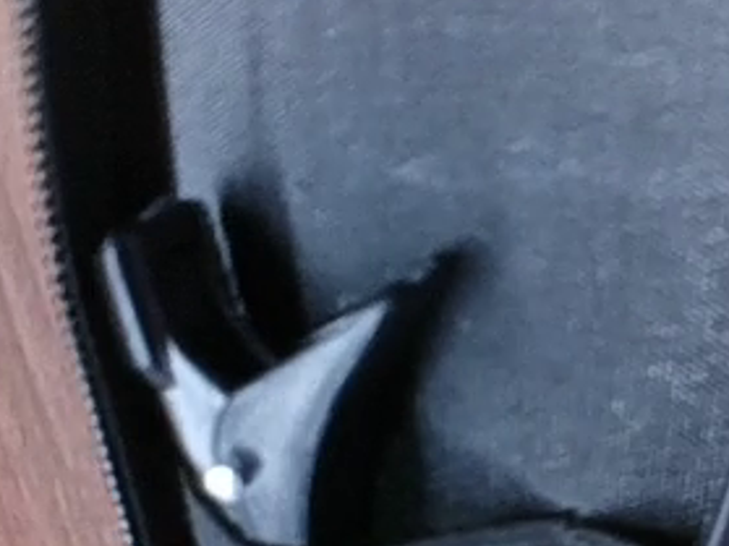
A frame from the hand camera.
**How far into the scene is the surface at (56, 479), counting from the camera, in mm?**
Roughly 116 mm.

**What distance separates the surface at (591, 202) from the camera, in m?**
That's 0.064 m.

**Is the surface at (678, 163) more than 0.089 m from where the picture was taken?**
No.

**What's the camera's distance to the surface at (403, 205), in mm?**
It's 72 mm away.

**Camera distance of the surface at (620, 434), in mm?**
That's 68 mm.

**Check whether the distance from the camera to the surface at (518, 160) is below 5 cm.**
No.

